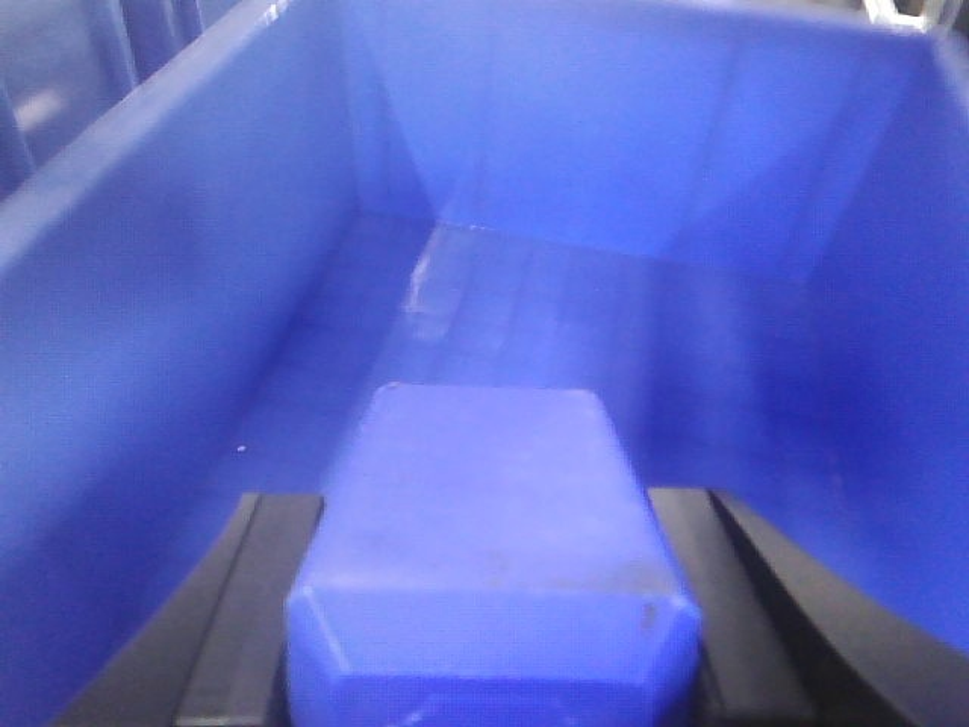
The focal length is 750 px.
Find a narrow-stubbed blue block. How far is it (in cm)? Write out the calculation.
Location: (489, 582)
Edges: (308, 555), (668, 555)
Apparent size = 668 − 308 = 360 px
Physical size ≈ 3.9 cm
Distance = focal length × physical size ÷ apparent size = 750 × 3.9 ÷ 360 = 8.1 cm
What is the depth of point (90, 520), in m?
0.27
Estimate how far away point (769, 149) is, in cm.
45.5
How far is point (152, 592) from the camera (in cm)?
31.8
